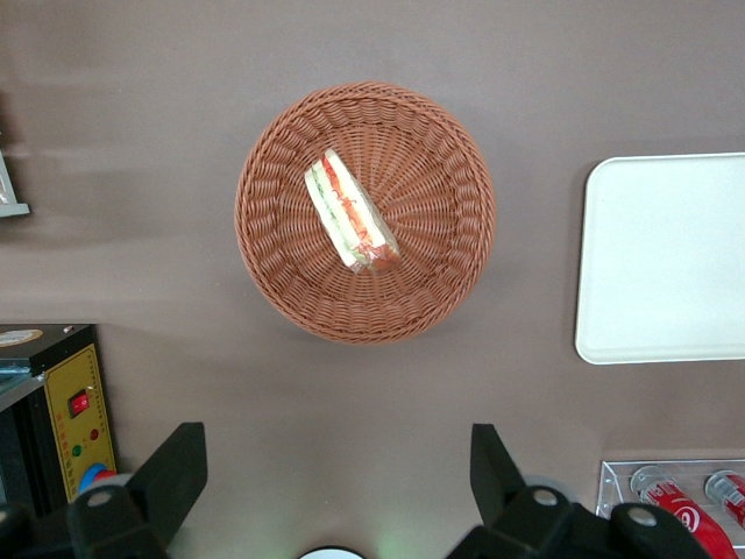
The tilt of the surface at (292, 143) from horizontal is 62°.
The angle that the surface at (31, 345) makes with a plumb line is 1°.
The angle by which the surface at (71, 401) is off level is 89°.
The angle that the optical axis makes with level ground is 77°.
